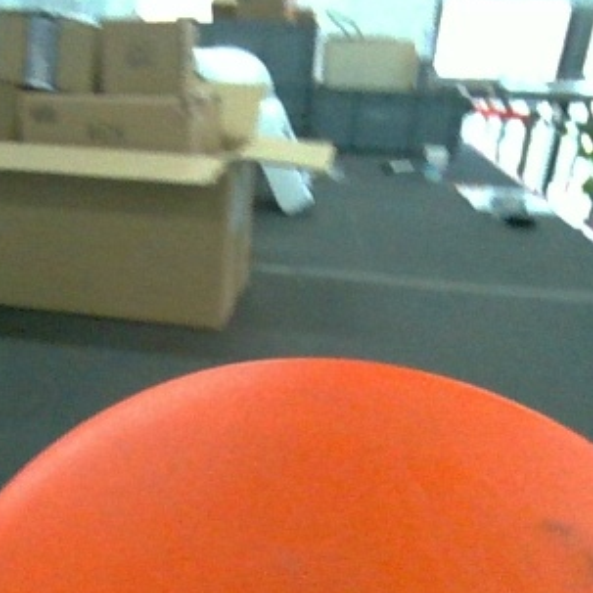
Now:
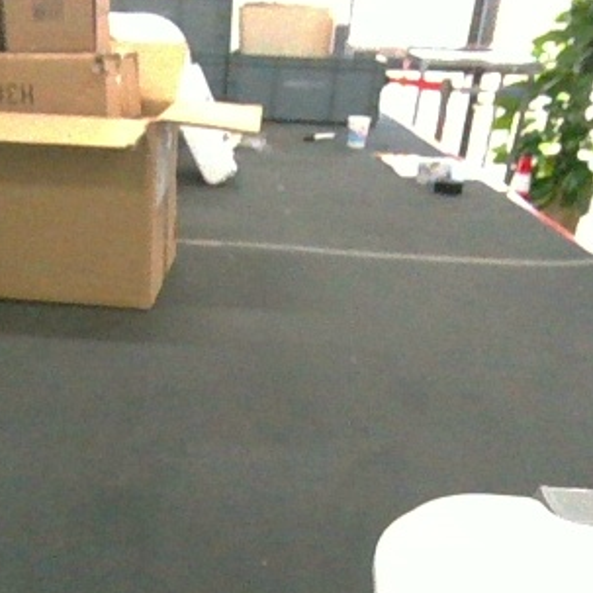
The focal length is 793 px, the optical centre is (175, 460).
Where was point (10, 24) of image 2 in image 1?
[106, 70]
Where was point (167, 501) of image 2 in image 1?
hidden
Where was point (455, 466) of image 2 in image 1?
hidden
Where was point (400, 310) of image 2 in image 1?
[457, 338]
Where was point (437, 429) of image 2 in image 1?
hidden
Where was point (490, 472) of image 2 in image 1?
hidden
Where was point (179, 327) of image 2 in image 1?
[245, 347]
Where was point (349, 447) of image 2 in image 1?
hidden
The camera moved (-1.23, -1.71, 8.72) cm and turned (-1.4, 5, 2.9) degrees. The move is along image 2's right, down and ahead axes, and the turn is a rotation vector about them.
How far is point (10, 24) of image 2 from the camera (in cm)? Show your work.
In image 1: (106, 70)
Lens distortion: small
With the camera's turn undone = (106, 70) rotated by (1.4, -5, -2.9) degrees = (14, 46)
Disparity in y = 46 − 24 = 22 px
Pixels from centre = 46 − 460 = -414 px
Depth = (focal length × move down − pixels from centre × move ahead) ÷ disparity = (793 × (-1.71) − (-414) × 8.72) ÷ 22 = (-1356.03 − (-3610.08)) ÷ 22 = 2254.05 ÷ 22 = 102.5 cm
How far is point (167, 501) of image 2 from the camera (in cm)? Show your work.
In image 1: hidden, so can't triangulate
Depth by eye ≈ 69.2 cm
